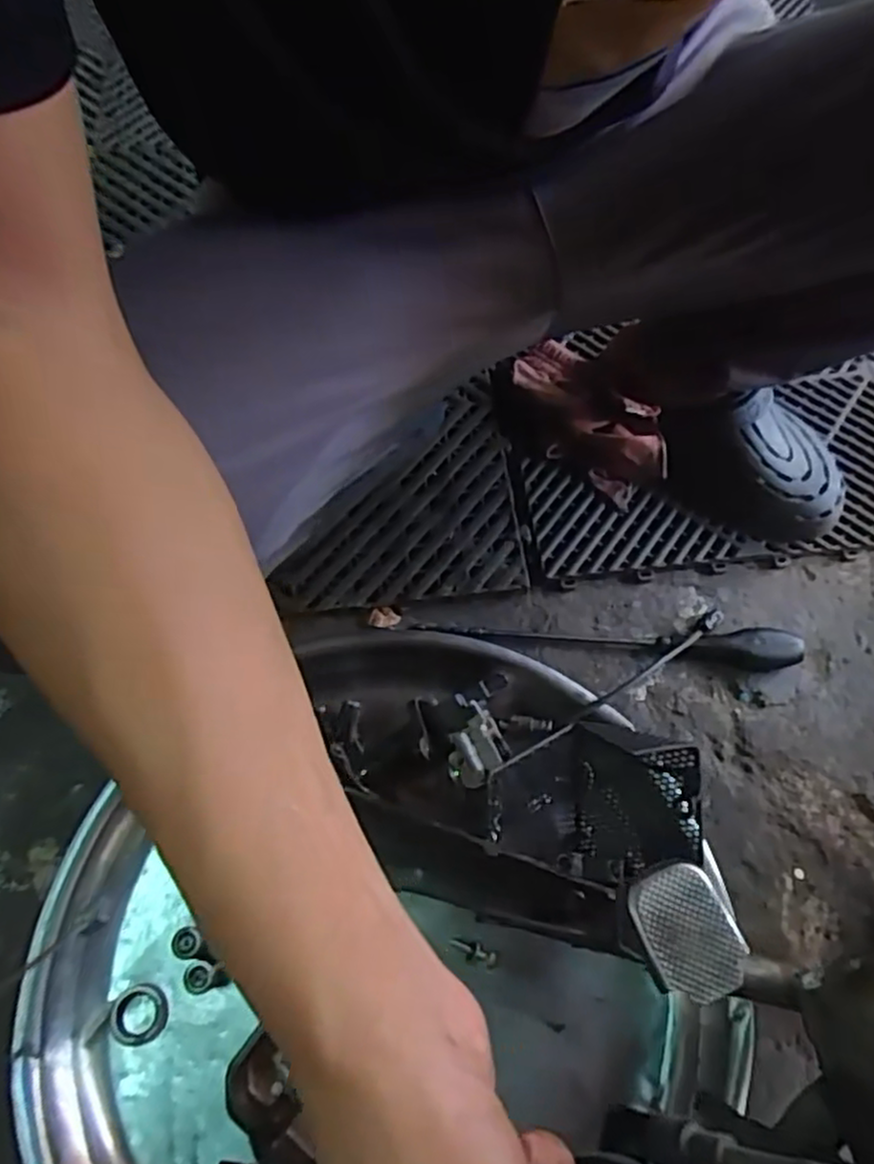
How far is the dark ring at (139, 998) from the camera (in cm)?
49.1
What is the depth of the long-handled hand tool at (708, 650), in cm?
61.7
